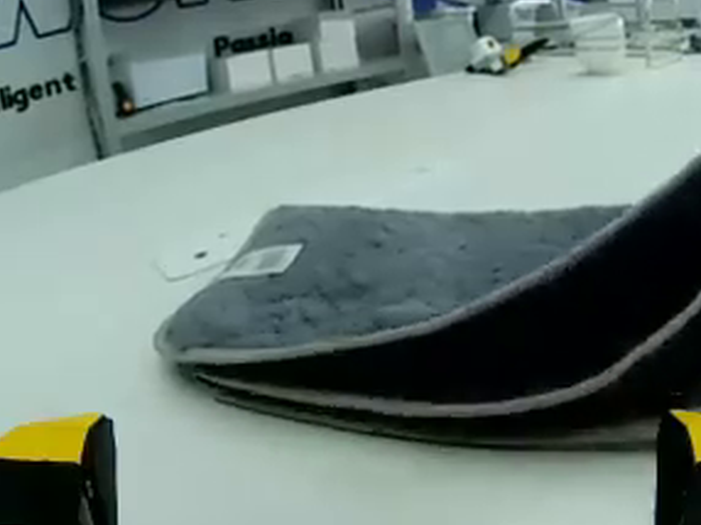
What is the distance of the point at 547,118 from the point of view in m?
0.620

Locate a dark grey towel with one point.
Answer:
(545, 307)

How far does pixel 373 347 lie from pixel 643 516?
110 mm

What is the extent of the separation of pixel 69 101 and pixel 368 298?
2381mm

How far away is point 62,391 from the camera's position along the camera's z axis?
9.09 inches

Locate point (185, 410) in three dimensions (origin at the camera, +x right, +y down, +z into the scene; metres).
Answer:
(-0.072, 0.066, 0.213)

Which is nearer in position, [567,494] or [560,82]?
[567,494]

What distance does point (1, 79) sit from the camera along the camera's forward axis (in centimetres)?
185.8

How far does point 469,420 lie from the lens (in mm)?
179

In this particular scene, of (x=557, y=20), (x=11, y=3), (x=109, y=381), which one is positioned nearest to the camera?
(x=109, y=381)

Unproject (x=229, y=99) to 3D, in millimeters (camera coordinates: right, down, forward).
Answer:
(-523, -679, 2094)

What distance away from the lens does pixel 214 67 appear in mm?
2245

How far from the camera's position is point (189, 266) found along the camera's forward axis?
0.354 m

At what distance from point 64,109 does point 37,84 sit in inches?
7.10

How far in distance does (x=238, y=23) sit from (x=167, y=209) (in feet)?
7.678

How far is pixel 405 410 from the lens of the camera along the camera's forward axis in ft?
0.587

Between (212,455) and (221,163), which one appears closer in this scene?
(212,455)

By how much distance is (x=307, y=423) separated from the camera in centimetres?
19.8
